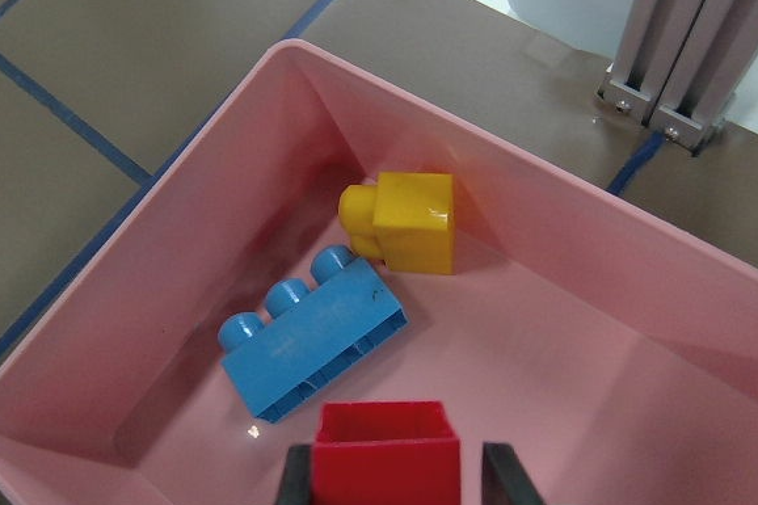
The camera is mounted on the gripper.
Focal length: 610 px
> What's the forward offset of the blue block at x=314, y=345 from the fingertips along the tool axis (cm)? Just the number.
15.6
> The blue block at x=314, y=345 is to the right of the end effector, true? Yes or no?
No
> Let me know the depth of the red block at x=384, y=483. I need it in cm. Just the number.
12.8
> In the left-right direction, how far is the red block at x=384, y=483 from the fingers (cm)? Just the number. Count right as positive.
-0.5
